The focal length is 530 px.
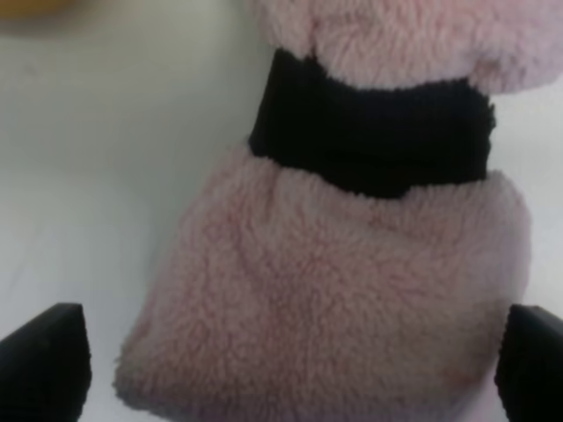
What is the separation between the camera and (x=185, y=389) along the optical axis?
4.37 inches

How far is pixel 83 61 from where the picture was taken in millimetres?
181

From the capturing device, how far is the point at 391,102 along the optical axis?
115 mm

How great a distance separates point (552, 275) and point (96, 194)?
15.9 centimetres

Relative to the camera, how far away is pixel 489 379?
12.3cm

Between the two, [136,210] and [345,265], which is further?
[136,210]

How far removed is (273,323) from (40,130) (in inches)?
4.84

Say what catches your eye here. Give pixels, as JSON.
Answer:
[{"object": "black band", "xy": [370, 132]}]

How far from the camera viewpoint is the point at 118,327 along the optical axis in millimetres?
198

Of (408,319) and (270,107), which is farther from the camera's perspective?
(270,107)

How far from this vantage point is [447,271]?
0.373 ft

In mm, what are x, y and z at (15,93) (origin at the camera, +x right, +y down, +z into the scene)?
(-91, -42, 185)

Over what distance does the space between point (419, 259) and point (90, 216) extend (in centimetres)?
12.5

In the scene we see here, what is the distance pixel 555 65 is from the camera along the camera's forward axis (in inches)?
4.19

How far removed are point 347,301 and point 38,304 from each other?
0.453 ft

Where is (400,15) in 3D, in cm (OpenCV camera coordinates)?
(2.2, -3.6, 9.5)

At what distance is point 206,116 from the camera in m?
0.180
